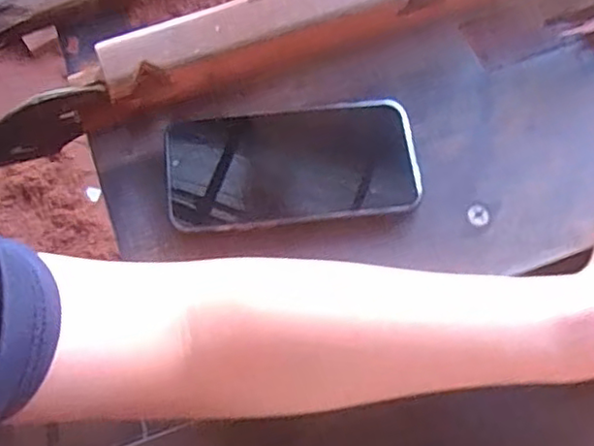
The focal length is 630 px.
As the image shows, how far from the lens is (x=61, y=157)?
124.0cm

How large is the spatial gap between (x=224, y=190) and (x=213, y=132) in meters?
0.042

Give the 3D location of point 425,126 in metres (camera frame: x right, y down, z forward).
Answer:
(0.087, -0.066, 0.430)

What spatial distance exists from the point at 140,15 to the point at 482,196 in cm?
27.3

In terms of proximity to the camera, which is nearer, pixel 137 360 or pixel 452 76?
pixel 137 360

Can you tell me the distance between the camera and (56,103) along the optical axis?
15.77 inches

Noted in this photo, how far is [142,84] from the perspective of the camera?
1.308 ft

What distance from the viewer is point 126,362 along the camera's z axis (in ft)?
0.963

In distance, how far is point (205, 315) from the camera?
320 mm

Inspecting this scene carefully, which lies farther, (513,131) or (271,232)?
(513,131)

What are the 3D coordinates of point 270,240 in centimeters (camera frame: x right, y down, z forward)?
(-1.7, 1.1, 39.6)

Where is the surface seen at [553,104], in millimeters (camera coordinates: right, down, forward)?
(177, -83, 446)

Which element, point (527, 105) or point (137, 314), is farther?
point (527, 105)

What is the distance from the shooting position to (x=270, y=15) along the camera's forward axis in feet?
1.329

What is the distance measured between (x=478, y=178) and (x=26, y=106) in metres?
0.302

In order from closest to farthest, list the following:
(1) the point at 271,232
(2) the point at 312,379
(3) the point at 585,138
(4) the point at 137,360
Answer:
(4) the point at 137,360
(2) the point at 312,379
(1) the point at 271,232
(3) the point at 585,138

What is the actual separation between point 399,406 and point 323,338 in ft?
0.370

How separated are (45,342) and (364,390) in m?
0.174

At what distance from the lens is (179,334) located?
12.30 inches

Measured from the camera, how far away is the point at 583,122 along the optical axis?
17.32 inches

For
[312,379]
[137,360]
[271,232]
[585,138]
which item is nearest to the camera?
[137,360]

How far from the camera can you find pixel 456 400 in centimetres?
41.7

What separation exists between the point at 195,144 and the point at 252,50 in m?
0.073
